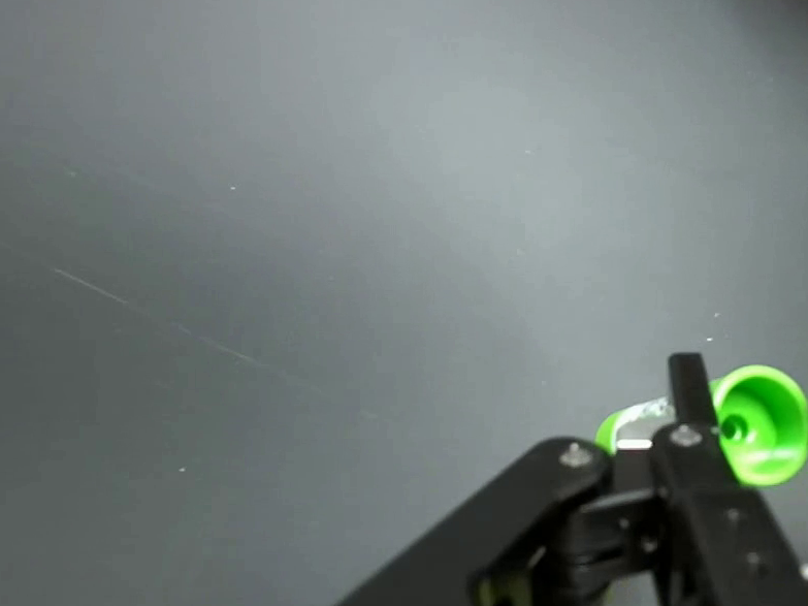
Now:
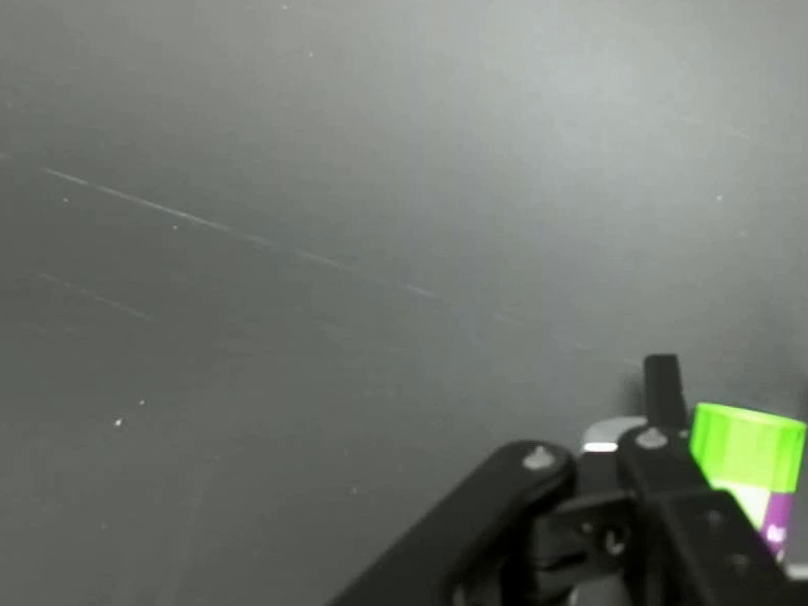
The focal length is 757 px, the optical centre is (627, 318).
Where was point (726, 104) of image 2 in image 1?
[555, 332]
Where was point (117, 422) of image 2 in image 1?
[180, 469]
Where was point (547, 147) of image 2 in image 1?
[453, 343]
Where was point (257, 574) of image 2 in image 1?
[245, 567]
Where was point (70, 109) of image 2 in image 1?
[190, 291]
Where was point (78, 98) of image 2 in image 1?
[196, 286]
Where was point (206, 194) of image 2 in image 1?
[258, 346]
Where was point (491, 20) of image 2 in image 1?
[434, 272]
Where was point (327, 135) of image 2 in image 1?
[332, 322]
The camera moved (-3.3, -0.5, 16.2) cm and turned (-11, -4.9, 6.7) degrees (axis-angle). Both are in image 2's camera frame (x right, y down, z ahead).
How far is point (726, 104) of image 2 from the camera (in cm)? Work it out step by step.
In image 1: (555, 332)
Lens distortion: small
With the camera's turn undone = (555, 332) rotated by (11, 4.9, -6.7) degrees = (613, 190)
Shift in x = 613 - 726 = -113 px
Pixels from centre = 613 - 627 = -14 px
Depth = (focal length * move right - pixels from centre * move ahead) / shift = (757 * (-3.3) - (-14) * 16.2) / (-113) = (-2498.1 - (-226.8)) / (-113) = -2271.3 / (-113) = 20.1 cm
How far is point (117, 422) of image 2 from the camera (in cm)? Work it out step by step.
In image 1: (180, 469)
Lens distortion: small
With the camera's turn undone = (180, 469) rotated by (11, 4.9, -6.7) degrees = (284, 362)
Shift in x = 284 - 117 = 167 px
Pixels from centre = 284 - 627 = -343 px
Depth = (focal length * move right - pixels from centre * move ahead) / shift = (757 * (-3.3) - (-343) * 16.2) / 167 = (-2498.1 - (-5556.6)) / 167 = 3058.5 / 167 = 18.3 cm
